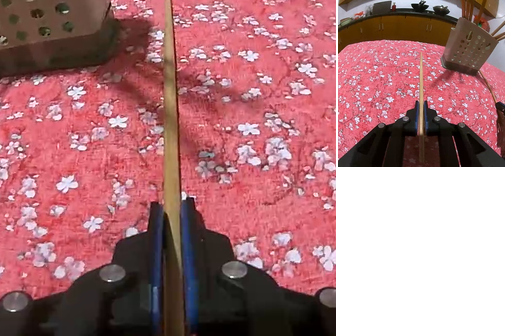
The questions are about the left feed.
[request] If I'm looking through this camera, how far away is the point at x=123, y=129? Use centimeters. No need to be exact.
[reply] 16 cm from the camera.
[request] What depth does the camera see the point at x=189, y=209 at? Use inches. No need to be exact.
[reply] That's 4 in.
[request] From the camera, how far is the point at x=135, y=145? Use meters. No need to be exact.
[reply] It's 0.16 m away.
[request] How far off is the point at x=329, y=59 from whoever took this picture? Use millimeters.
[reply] 178 mm from the camera.
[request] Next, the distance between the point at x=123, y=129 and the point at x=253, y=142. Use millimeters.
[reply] ~67 mm
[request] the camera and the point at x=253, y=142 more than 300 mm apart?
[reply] No
